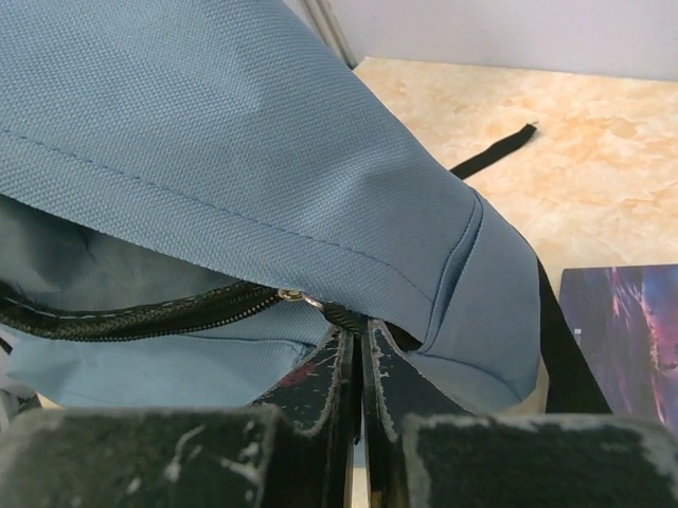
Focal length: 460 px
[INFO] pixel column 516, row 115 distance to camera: 21.1 in
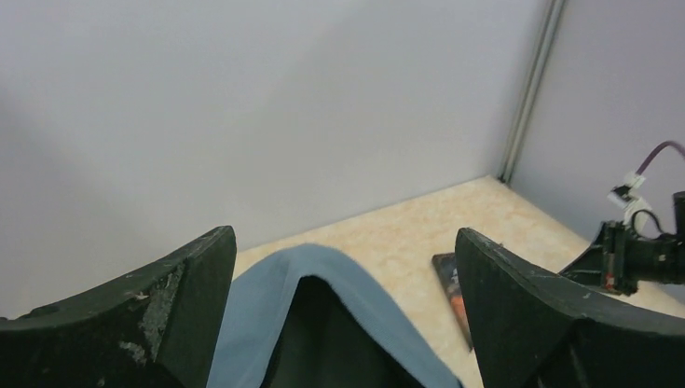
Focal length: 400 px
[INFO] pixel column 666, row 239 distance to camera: 20.4 in
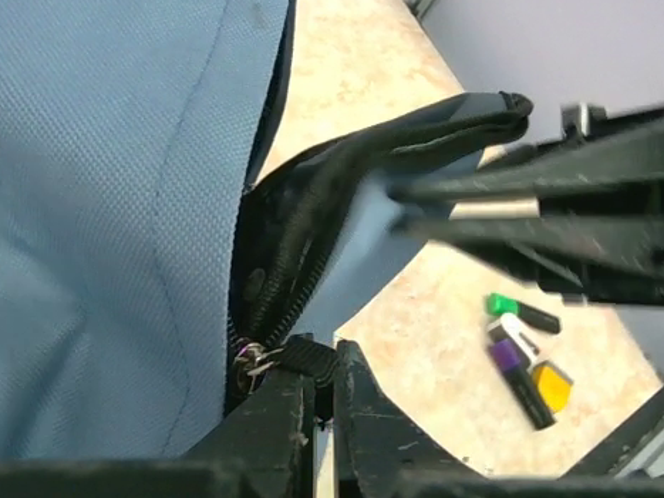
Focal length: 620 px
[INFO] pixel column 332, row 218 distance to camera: 6.2 in
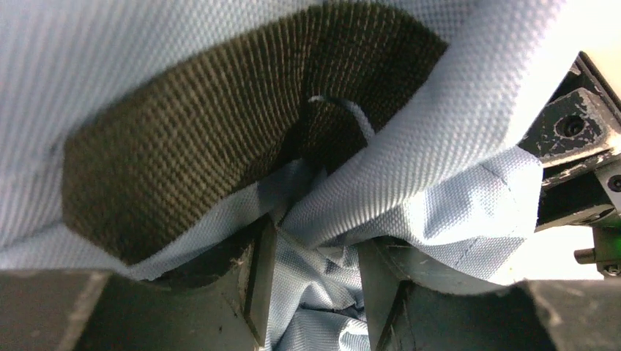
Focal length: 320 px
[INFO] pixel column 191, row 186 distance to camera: 3.3 in
